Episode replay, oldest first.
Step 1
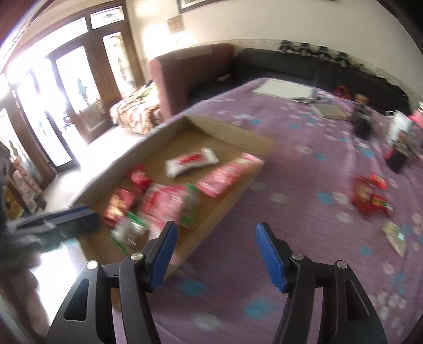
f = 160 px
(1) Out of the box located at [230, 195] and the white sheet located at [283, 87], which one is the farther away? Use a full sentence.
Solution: Between the box located at [230, 195] and the white sheet located at [283, 87], the greater distance from the camera belongs to the white sheet.
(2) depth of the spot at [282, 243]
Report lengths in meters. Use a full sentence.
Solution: From the viewpoint of this photo, the spot at [282, 243] is 0.085m away.
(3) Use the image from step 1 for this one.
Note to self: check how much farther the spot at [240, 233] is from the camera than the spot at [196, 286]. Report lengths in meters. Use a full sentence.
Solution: The depth of the spot at [240, 233] exceeds that of the spot at [196, 286] by 0.039m.
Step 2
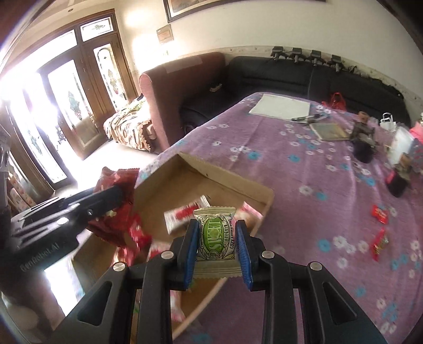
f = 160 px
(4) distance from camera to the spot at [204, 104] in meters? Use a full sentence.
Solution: The depth at the spot at [204, 104] is 1.253m.
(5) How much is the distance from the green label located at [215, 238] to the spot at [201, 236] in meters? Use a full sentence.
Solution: The direct distance between the green label located at [215, 238] and the spot at [201, 236] works out to 0.010m.
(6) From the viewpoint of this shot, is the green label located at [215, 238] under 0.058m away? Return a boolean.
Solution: false
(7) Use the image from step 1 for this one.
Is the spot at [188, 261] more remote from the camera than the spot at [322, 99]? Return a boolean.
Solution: false
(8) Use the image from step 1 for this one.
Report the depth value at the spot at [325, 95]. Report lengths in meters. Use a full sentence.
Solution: The distance between the lens and the spot at [325, 95] is 0.435m.
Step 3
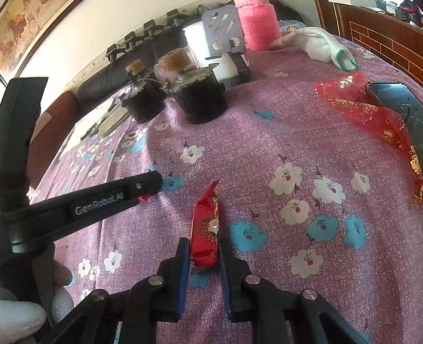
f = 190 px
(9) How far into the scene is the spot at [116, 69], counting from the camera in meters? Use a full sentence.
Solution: The picture puts the spot at [116, 69] at a depth of 1.181m.
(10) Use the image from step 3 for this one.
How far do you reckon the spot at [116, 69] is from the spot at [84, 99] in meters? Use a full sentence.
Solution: The spot at [84, 99] lies at a distance from the spot at [116, 69] of about 0.407m.
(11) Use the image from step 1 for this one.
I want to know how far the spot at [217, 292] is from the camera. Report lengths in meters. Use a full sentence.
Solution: The range from the camera to the spot at [217, 292] is 0.142m.
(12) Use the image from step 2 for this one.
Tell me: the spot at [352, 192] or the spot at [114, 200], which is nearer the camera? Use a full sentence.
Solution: When the spot at [352, 192] and the spot at [114, 200] are compared by distance to the camera, the closer is the spot at [114, 200].
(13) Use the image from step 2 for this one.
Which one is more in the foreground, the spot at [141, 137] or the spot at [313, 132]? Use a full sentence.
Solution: Between the spot at [141, 137] and the spot at [313, 132], the one that comes first in depth is the spot at [313, 132].
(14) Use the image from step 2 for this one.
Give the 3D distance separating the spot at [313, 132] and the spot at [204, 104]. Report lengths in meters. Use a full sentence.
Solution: The straight-line distance between the spot at [313, 132] and the spot at [204, 104] is 1.076m.
